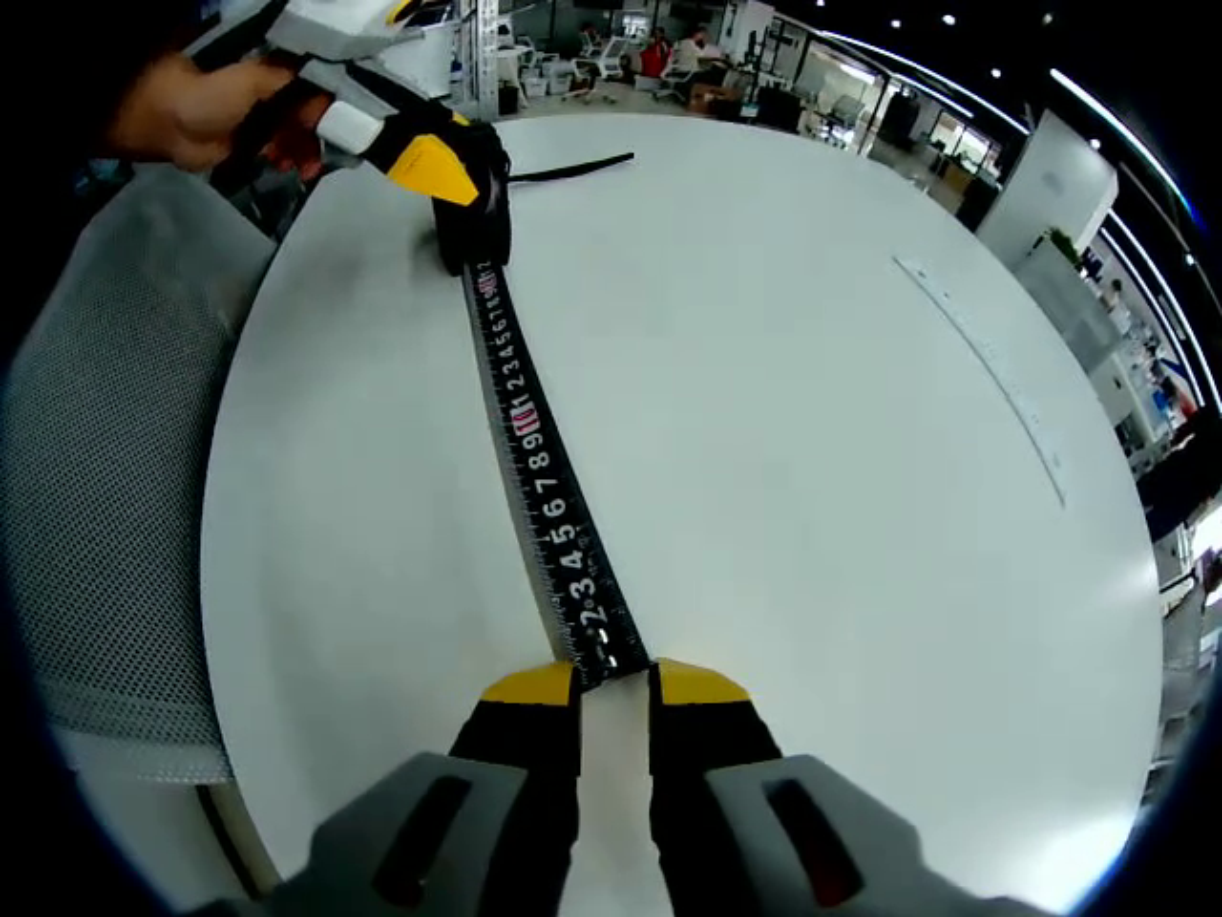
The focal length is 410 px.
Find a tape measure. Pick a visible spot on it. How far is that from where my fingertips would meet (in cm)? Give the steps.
Where the fingertips would meet: at (628, 656), depth: about 12.5 cm
Tape measure: at (587, 619), depth: about 12.3 cm
Forward = object depth - fingertip depth = 12.3 - 12.5 = -0.2 cm
Right of the fingertips: about -1.3 cm
Down from the fingertips: about -1.5 cm
Distance = sqrt(forward^2 + right^2 + down^2) = sqrt((-0.2)^2 + (-1.3)^2 + (-1.5)^2) = 2.0 cm
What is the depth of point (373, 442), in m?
0.157
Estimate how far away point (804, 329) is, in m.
0.215
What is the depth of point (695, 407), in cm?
17.9
